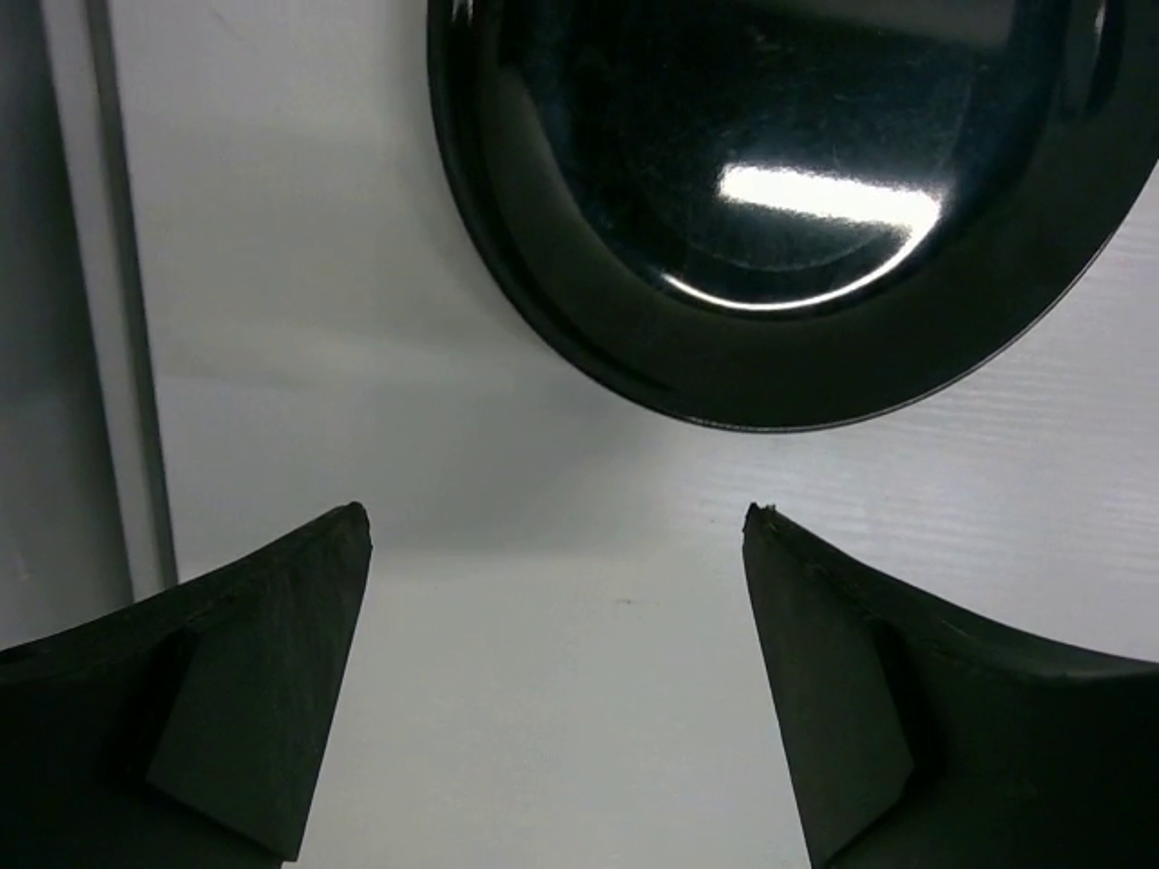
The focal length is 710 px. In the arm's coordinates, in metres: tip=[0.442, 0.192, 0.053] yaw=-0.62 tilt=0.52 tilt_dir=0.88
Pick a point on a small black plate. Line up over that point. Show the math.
Small black plate: pixel (761, 181)
Where the gripper would land: (554, 455)
Error right in the image: about 0.047 m
Error up in the image: about 0.067 m
Image right, in the arm's axes = (cos(yaw), sin(yaw)) = (cos(-0.62), sin(-0.62)) = (0.814, -0.581)
Image up, in the arm's axes = (-sin(yaw), cos(yaw)) = (0.581, 0.814)
Move = error right * image right + error up * image up = 0.047 * (0.814, -0.581) + 0.067 * (0.581, 0.814) = (0.077, 0.027) m
Goal = tip + move = (0.442, 0.192) + (0.077, 0.027) = (0.519, 0.219) m
Distance to move = sqrt(0.077^2 + 0.027^2) = 0.082 m
Lined up before the move (within 0.02 m)? 0.082 >= 0.02, so no
